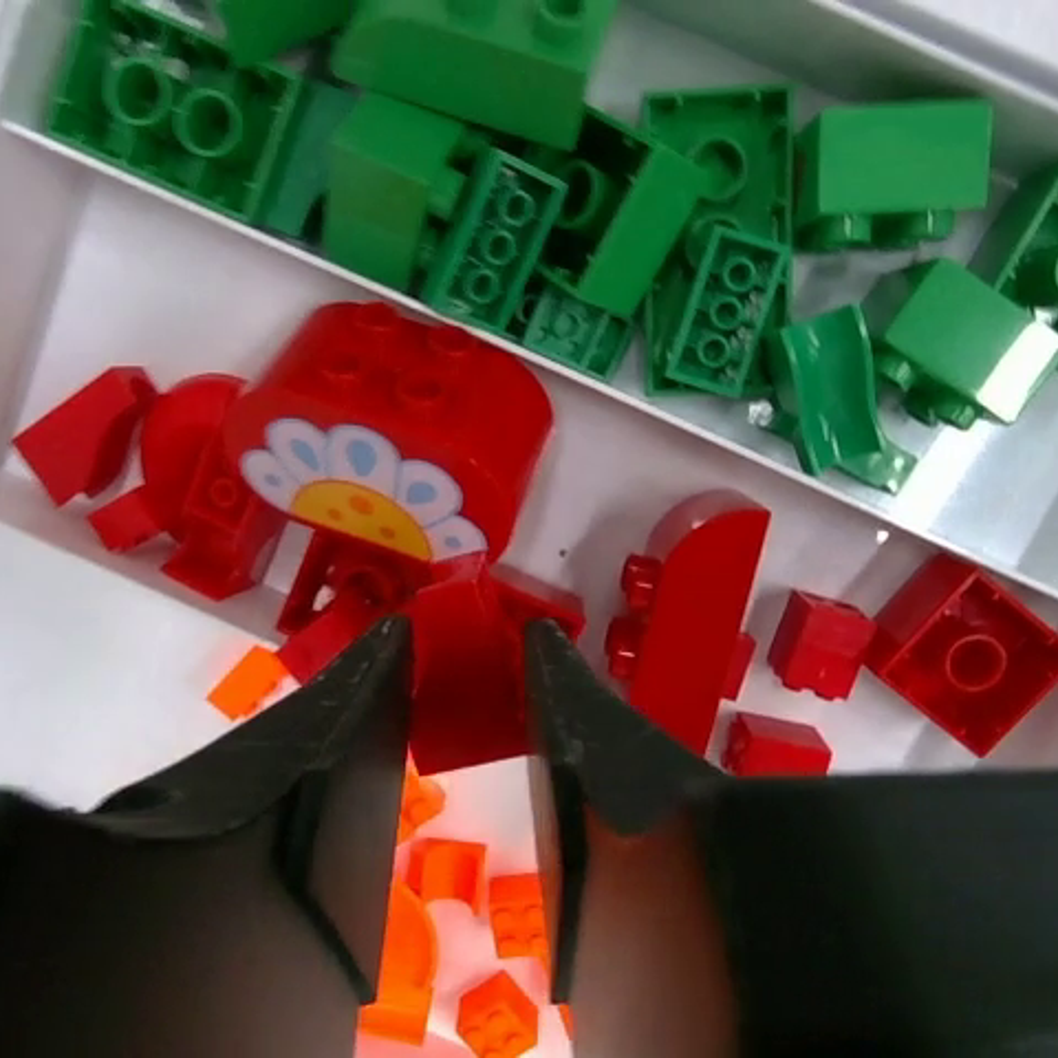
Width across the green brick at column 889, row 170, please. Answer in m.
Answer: 0.034 metres or so.
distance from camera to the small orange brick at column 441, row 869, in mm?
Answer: I'd say 223 millimetres.
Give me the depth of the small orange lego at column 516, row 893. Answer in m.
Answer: Its depth is about 0.223 metres.
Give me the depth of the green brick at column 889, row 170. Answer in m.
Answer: Roughly 0.161 metres.
